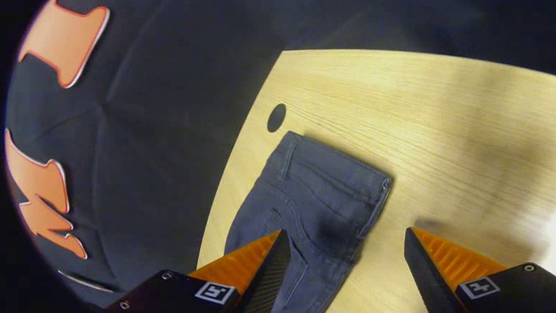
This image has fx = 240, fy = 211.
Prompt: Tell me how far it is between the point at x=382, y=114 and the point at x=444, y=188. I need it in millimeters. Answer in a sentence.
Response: The direct distance between the point at x=382, y=114 and the point at x=444, y=188 works out to 102 mm.

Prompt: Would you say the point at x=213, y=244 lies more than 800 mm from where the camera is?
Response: No

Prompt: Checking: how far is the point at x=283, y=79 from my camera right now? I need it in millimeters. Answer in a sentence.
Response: From where the picture was taken, the point at x=283, y=79 is about 401 mm away.

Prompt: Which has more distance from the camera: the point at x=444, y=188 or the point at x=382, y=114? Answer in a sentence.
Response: Of the point at x=382, y=114 and the point at x=444, y=188, the one sitting further away is the point at x=382, y=114.

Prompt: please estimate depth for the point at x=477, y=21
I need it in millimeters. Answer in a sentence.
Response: The point at x=477, y=21 is at a depth of 271 mm.

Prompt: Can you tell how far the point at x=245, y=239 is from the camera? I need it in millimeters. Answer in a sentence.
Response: Seen from the camera, the point at x=245, y=239 lies at a depth of 312 mm.

